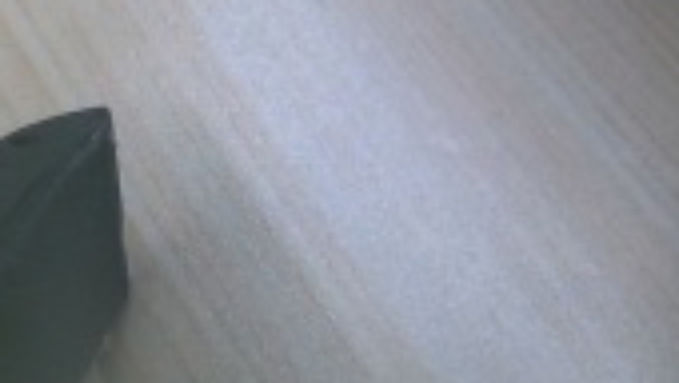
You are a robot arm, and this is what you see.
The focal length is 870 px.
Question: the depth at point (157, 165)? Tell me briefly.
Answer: The distance from the camera to point (157, 165) is 113 millimeters.

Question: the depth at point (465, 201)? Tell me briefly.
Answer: The distance from the camera to point (465, 201) is 109 millimeters.

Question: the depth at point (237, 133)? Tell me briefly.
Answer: The distance from the camera to point (237, 133) is 115 millimeters.

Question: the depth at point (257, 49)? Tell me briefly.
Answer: The distance from the camera to point (257, 49) is 119 millimeters.

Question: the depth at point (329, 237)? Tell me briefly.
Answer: The distance from the camera to point (329, 237) is 108 millimeters.

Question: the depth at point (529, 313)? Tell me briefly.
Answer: The distance from the camera to point (529, 313) is 102 millimeters.

